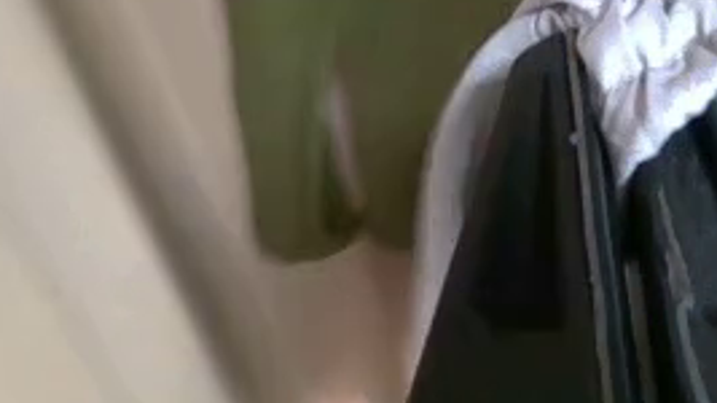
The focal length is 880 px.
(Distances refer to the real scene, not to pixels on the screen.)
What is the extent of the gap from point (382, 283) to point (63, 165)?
358 mm

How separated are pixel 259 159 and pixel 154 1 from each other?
0.138 m

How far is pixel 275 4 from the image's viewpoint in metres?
0.563

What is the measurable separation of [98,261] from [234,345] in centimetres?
18.3

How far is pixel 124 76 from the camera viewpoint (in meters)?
0.625

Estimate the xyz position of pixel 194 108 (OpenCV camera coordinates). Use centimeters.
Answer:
(-11.7, -7.1, 67.9)

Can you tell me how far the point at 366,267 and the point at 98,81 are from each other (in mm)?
320

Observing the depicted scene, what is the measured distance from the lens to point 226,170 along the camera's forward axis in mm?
717

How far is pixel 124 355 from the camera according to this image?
0.758 metres

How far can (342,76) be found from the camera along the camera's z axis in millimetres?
599

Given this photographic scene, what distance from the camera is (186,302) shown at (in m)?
0.702

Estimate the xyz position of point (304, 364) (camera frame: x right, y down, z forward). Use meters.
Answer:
(-0.049, 0.161, 0.941)

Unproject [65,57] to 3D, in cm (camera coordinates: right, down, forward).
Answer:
(-16.1, -8.3, 52.7)

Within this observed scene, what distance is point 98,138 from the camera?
570mm

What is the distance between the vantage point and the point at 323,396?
3.263ft

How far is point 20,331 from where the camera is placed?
77.8 centimetres
